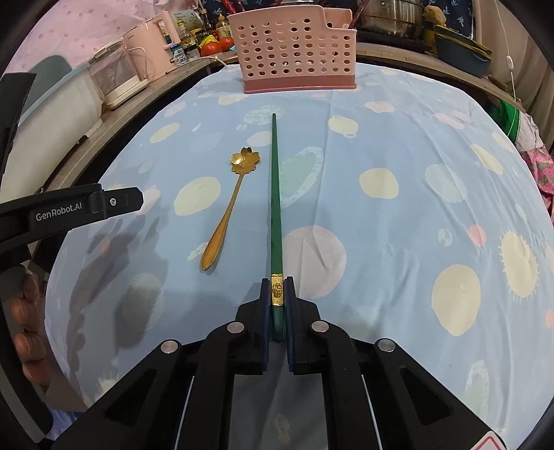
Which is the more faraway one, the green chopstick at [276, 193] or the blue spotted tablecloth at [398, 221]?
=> the green chopstick
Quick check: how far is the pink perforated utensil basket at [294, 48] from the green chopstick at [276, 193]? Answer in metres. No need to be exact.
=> around 0.25 m
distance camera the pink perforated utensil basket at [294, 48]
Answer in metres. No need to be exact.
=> around 0.22 m
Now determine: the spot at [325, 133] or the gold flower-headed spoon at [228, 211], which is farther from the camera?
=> the spot at [325, 133]
